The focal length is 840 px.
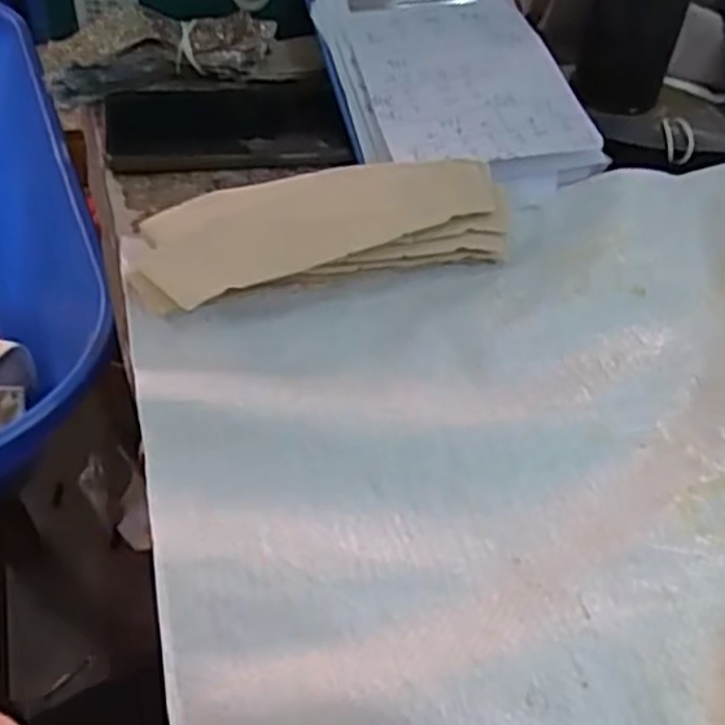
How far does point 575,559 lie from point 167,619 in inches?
6.09

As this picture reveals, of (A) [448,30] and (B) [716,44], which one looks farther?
(B) [716,44]

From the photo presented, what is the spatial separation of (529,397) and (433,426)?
0.051 metres

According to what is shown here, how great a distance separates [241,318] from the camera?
1.364 feet

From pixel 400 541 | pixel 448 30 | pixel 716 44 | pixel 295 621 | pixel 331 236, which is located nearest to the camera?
pixel 295 621

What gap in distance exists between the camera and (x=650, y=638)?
0.302 m

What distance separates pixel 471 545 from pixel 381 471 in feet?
0.161

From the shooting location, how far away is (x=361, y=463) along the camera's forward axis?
0.360m

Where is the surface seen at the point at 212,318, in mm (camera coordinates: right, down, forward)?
(-73, -22, 412)

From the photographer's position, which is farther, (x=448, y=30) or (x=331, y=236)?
(x=448, y=30)

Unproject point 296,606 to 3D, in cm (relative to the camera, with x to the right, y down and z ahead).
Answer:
(-2.3, 8.8, 30.9)

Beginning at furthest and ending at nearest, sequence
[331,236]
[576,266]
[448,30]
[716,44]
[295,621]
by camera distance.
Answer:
[716,44], [448,30], [576,266], [331,236], [295,621]

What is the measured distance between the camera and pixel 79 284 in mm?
848

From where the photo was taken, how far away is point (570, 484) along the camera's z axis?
362 millimetres

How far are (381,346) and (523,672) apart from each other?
17.1 centimetres

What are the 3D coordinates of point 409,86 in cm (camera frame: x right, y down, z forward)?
(3.0, -17.6, 52.6)

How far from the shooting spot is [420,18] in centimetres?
56.6

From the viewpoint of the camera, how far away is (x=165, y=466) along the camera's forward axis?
34.3 centimetres

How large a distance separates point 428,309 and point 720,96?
357 mm

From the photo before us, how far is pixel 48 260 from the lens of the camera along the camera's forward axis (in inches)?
33.43

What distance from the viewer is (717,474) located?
0.354m

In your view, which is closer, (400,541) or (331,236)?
(400,541)

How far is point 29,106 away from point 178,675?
66.1 cm
